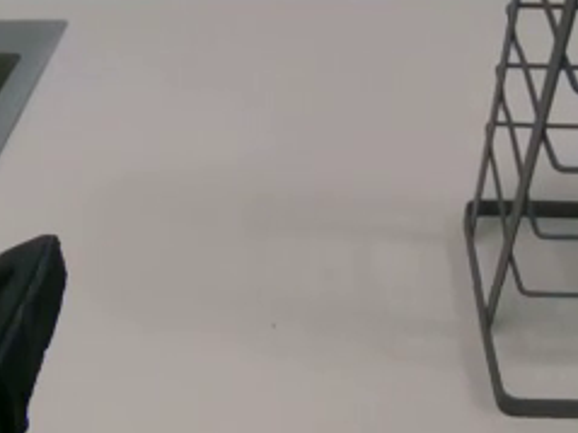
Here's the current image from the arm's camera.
nearer the camera? the surface at (509, 414) or the surface at (131, 218)
Tell me briefly.

The surface at (509, 414) is nearer.

Tell which is farther away: the surface at (22, 83) or the surface at (119, 407). Tell me briefly.

The surface at (22, 83) is further away.

Tell me how far into the scene the surface at (547, 245) sits, measured from the camera. Tell me briefly.

The depth is 42 cm.

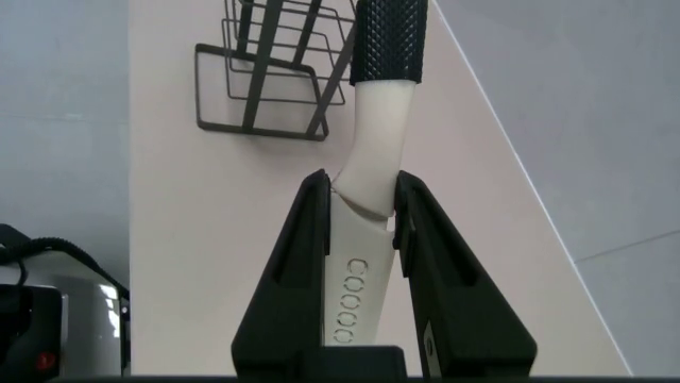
nearer the camera? the surface at (165, 23) or the surface at (38, 250)
Tell me briefly.

The surface at (165, 23) is nearer.

Tell which is farther away: the surface at (493, 33) or the surface at (674, 157). Tell me briefly.

The surface at (493, 33) is further away.

Tell me how far into the scene the surface at (193, 313) sits, measured from the camera. Tell me briefly.

The depth is 26 cm.

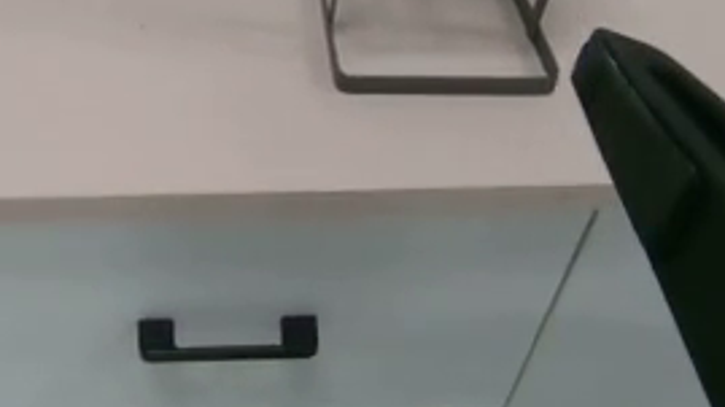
Tell me how far into the scene the surface at (540, 74) sits, measured from the camera. Tell me briefly.

The depth is 48 cm.

